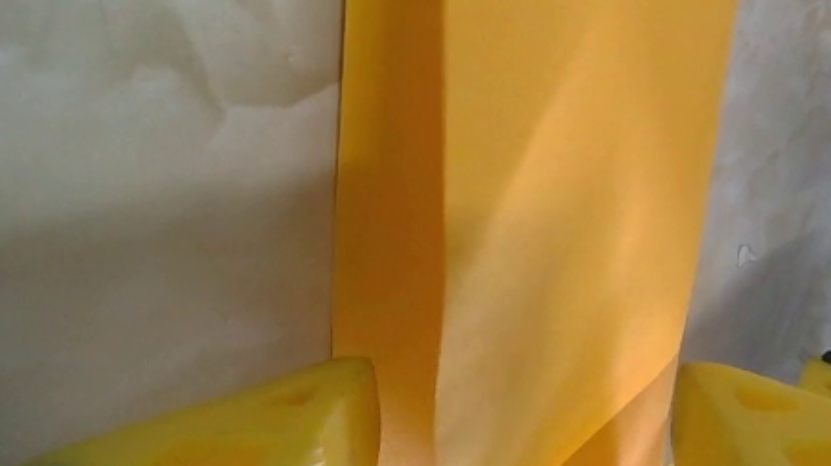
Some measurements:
Query: Tell me how far into the scene the paper at <530, 107> sits, measured from the camera. Reply in plain English.
Result: 107 millimeters from the camera.
Query: Alignment to the paper at <530, 107>, two components please: lateral and vertical. Reply in plain English.
Result: Slide 0 millimeters right and 27 millimeters up.
